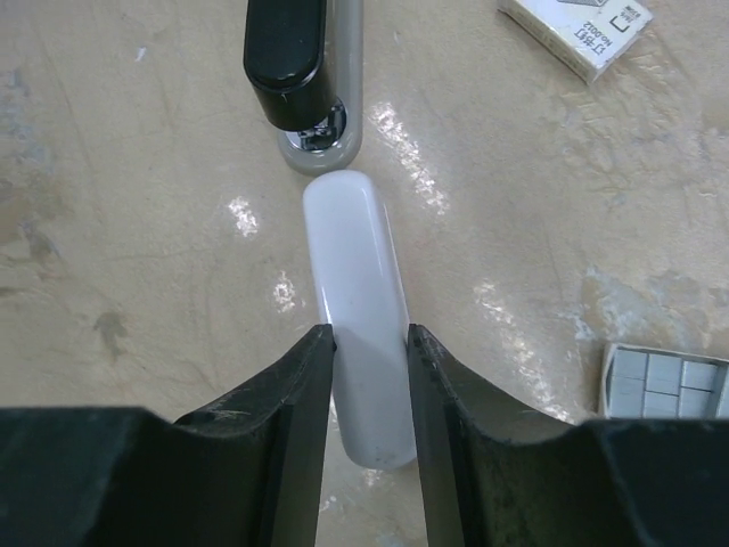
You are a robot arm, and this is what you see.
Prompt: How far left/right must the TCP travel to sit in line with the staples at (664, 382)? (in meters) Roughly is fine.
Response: right 0.11m

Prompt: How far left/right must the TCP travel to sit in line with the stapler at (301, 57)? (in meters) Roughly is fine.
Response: left 0.02m

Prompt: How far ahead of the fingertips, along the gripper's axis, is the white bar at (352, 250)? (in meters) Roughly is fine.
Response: 0.02m

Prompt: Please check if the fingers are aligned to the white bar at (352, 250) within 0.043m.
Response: yes

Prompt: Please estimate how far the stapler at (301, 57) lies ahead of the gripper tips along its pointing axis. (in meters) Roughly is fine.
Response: 0.06m

